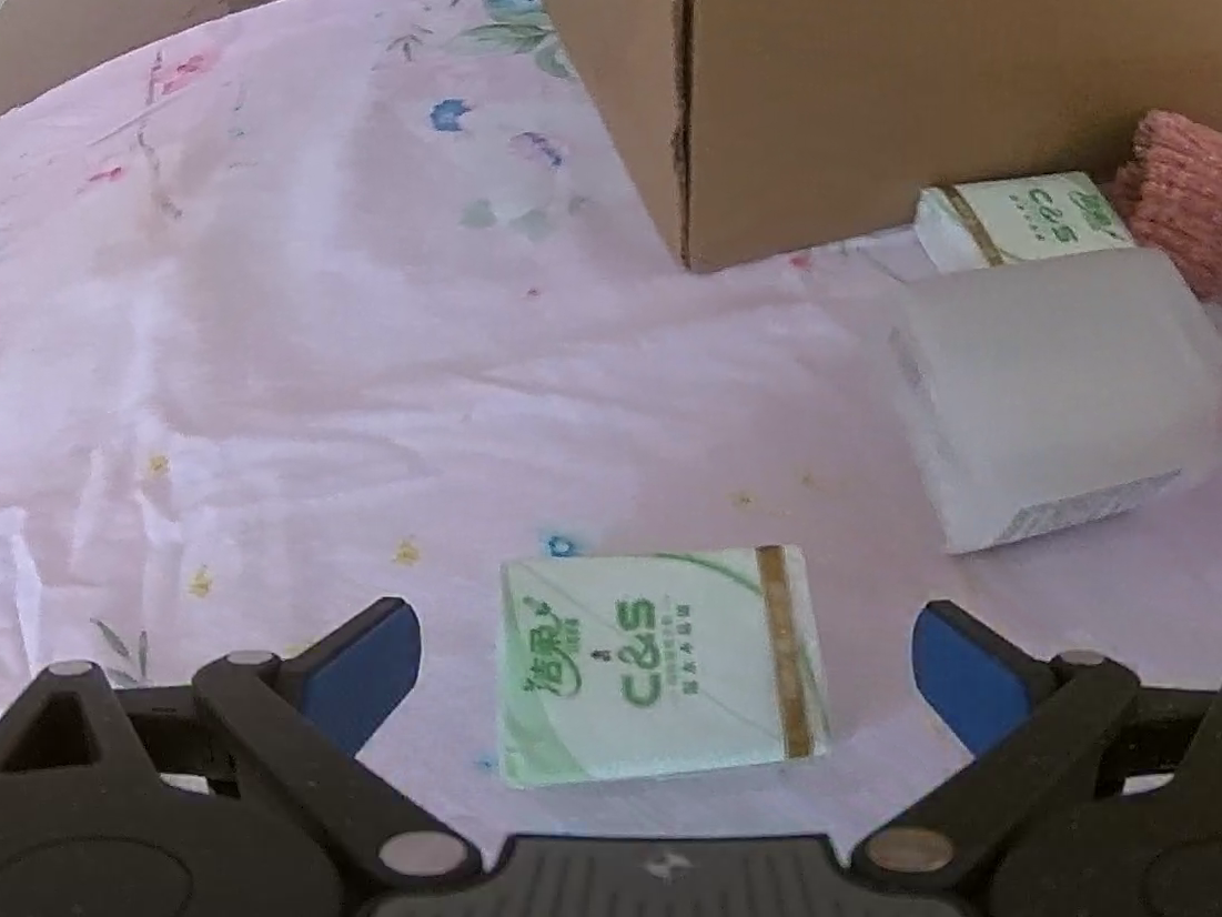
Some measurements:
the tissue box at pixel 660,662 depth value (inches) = 5.3
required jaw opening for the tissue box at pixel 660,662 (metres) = 0.054
